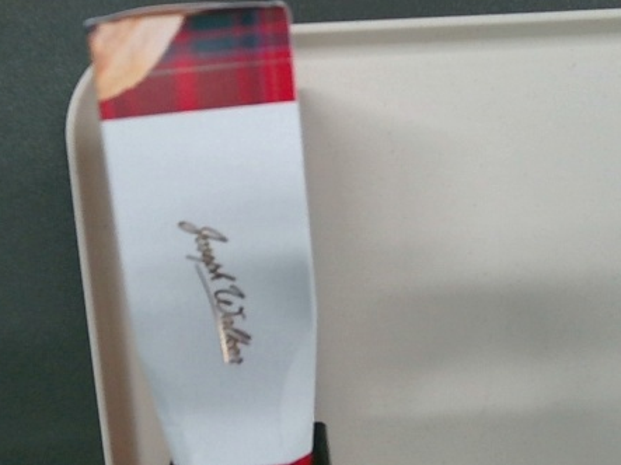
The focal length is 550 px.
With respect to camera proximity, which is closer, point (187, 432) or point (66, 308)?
point (187, 432)

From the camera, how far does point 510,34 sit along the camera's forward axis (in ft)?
0.655

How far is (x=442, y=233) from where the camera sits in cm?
20.6

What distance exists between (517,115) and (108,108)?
0.502ft

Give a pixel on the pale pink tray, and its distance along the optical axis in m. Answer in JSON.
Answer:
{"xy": [510, 275], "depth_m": 0.209}

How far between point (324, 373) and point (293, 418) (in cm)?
9.1

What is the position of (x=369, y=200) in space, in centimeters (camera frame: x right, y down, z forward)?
(2.2, -1.1, 20.2)

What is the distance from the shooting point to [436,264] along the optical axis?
20.7 centimetres

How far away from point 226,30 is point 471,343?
0.509 feet

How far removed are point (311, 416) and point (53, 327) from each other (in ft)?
0.402

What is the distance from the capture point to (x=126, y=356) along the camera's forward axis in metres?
0.199

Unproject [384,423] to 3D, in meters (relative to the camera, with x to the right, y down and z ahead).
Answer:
(0.029, 0.075, 0.211)

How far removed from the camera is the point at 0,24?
0.187m

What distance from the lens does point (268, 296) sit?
0.368 ft

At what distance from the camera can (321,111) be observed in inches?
7.78

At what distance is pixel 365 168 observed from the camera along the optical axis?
201 mm

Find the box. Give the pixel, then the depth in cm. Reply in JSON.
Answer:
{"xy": [213, 275], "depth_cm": 11.0}

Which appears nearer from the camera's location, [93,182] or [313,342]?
[313,342]
